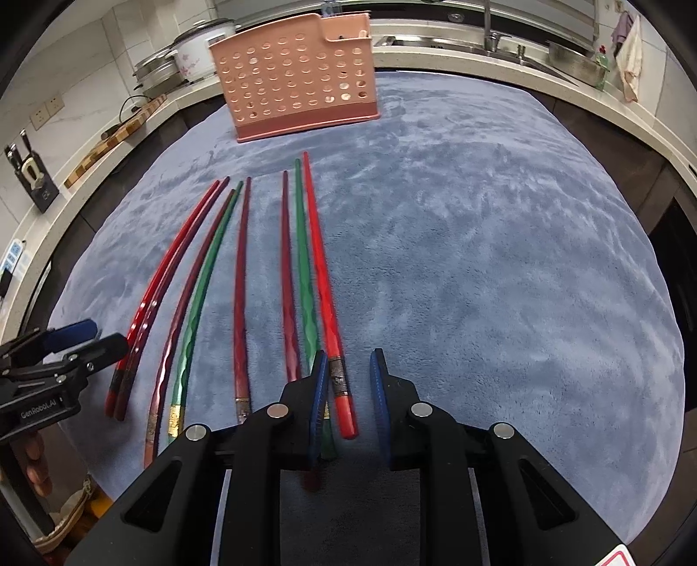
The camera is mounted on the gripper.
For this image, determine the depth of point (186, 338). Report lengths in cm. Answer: 15.0
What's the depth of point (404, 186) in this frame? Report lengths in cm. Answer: 19.2
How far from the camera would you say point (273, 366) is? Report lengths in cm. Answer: 13.5
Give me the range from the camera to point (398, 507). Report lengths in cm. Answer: 9.1
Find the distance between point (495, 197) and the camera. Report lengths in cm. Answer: 17.6
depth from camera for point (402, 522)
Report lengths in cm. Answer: 8.6
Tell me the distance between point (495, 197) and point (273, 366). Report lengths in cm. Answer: 19.3
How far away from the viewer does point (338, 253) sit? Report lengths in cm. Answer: 16.8
